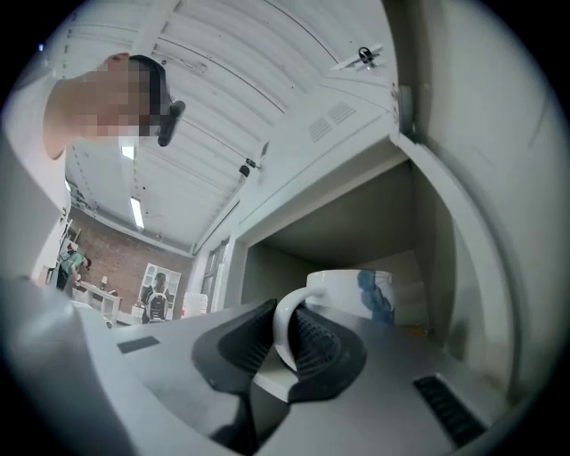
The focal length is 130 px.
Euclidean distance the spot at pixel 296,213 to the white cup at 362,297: 4.2 inches
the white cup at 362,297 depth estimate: 3.7 inches
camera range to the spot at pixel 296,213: 5.9 inches
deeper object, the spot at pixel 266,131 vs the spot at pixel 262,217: the spot at pixel 266,131
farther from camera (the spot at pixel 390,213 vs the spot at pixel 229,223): the spot at pixel 229,223
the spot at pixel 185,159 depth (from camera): 58.7 inches
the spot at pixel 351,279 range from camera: 4.0 inches
